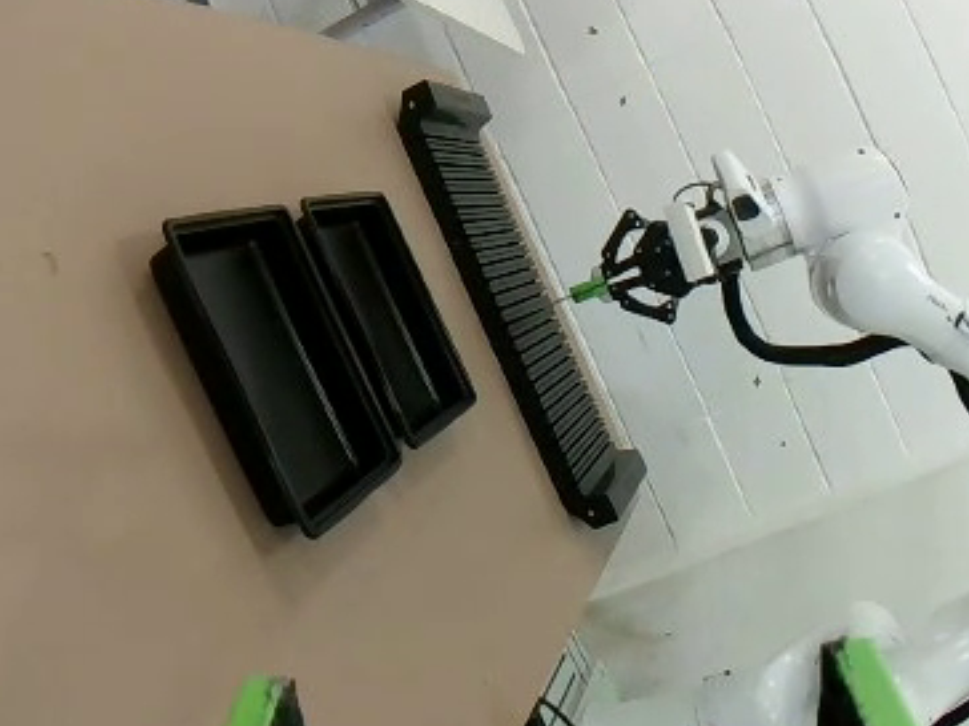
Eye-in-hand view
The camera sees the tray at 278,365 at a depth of 57.3 cm.
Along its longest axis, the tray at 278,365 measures 18.8 cm.
